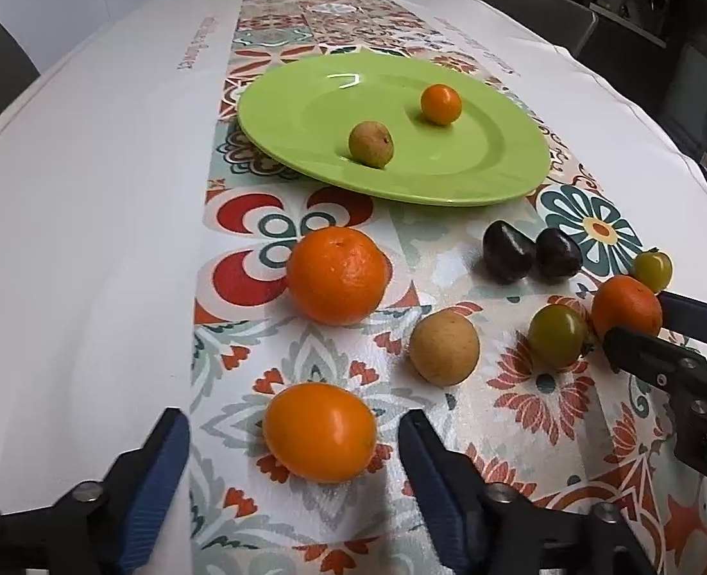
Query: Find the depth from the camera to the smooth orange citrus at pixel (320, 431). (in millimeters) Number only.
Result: 111
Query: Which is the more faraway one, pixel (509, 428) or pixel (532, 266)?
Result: pixel (532, 266)
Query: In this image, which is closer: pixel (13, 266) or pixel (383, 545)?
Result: pixel (383, 545)
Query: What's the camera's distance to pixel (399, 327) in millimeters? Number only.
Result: 168
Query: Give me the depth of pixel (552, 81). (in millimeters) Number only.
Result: 426
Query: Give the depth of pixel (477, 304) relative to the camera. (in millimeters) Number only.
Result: 180
